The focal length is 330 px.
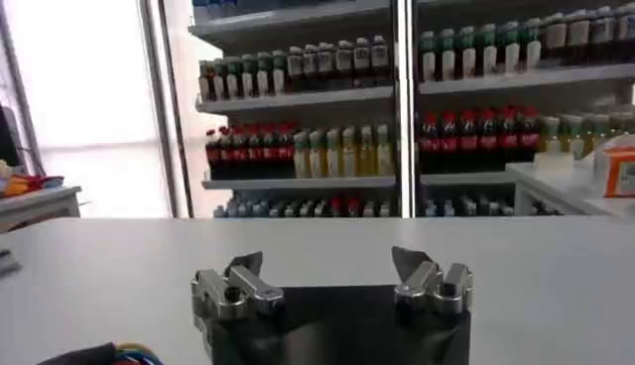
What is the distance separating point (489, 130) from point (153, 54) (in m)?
2.071

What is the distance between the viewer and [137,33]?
2.152 metres

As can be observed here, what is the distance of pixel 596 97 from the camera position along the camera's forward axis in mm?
1434

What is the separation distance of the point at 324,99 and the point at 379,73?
0.813 feet

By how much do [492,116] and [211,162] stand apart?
122.5 centimetres

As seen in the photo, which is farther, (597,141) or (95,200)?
(95,200)

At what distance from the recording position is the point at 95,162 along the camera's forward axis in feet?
8.065

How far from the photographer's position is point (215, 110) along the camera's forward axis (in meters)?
1.502

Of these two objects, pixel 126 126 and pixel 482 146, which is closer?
pixel 482 146

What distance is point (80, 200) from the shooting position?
257.4 cm

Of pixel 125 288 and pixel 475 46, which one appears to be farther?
pixel 475 46

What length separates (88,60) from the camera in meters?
2.282

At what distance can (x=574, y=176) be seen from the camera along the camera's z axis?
0.869 m

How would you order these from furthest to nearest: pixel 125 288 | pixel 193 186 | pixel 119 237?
pixel 193 186, pixel 119 237, pixel 125 288

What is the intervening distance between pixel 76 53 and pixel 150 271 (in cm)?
258.1

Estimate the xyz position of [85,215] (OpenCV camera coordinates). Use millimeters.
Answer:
(-1877, 214, 2592)

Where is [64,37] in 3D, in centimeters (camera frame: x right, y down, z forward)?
(-180.3, -106.5, 228.5)

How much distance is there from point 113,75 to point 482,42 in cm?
231.4

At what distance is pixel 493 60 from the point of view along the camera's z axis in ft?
4.012

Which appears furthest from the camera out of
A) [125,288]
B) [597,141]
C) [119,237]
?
[597,141]

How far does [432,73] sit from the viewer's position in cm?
127.8

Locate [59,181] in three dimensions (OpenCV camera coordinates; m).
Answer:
(-1.087, -0.032, 1.346)

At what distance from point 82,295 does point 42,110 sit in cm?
284.6
